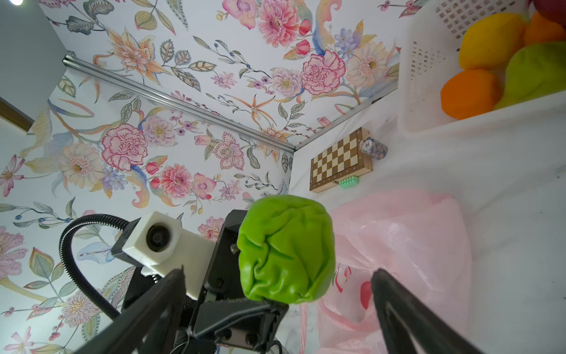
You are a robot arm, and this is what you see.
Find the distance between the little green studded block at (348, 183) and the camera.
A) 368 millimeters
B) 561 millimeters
B) 561 millimeters
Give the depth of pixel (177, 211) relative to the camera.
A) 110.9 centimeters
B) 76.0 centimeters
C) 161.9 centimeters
B) 76.0 centimeters
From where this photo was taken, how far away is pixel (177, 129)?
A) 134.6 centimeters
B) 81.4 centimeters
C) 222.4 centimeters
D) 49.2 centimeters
B) 81.4 centimeters
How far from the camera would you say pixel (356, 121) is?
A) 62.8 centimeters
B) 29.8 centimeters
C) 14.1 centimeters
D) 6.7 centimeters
A) 62.8 centimeters
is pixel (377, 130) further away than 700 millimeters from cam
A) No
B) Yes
A) No
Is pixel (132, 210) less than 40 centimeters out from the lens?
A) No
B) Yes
A) No
